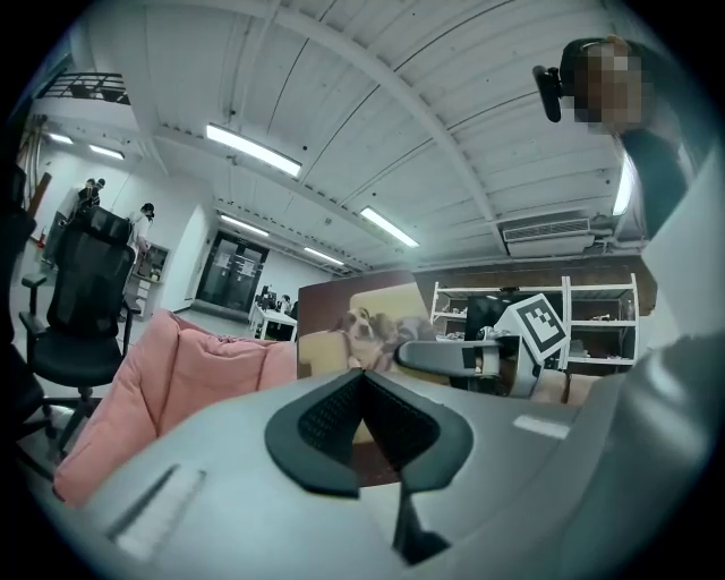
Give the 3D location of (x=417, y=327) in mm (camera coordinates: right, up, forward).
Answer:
(50, -36, 153)

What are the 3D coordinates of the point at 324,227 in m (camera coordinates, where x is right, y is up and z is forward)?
(-0.927, 1.508, 3.943)

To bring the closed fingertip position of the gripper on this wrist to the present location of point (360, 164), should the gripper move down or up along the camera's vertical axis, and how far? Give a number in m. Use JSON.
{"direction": "up", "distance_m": 1.748}

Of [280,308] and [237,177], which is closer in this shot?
[237,177]

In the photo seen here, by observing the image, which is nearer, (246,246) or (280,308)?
(280,308)

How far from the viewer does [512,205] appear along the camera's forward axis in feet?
6.163

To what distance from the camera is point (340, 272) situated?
5.516 metres

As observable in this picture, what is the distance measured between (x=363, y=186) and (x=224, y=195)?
3.317 meters

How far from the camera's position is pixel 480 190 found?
175.0 centimetres

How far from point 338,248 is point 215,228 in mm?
3863

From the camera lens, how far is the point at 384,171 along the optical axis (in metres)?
2.064

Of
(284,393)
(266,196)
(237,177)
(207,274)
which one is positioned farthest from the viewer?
(207,274)

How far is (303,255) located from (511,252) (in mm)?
5306

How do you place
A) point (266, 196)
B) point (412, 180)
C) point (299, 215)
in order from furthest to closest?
point (299, 215)
point (266, 196)
point (412, 180)

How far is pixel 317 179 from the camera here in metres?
2.415

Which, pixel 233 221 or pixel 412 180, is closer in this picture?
pixel 412 180

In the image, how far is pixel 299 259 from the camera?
5240mm

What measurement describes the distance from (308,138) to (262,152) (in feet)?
2.007

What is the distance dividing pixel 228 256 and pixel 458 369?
615.9 cm

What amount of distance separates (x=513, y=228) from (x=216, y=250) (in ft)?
23.650

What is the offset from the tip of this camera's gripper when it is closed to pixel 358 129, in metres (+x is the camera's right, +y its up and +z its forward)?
(-0.058, 1.852, 1.400)

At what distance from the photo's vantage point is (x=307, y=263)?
17.375 feet

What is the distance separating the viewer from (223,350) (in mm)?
567

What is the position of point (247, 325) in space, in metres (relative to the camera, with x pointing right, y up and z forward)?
(-3.573, -1.126, 4.663)

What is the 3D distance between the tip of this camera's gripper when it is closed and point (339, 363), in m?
0.041

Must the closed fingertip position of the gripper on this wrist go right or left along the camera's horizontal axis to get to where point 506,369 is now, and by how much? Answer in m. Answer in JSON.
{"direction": "right", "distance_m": 0.128}

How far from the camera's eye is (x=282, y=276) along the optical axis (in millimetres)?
4906
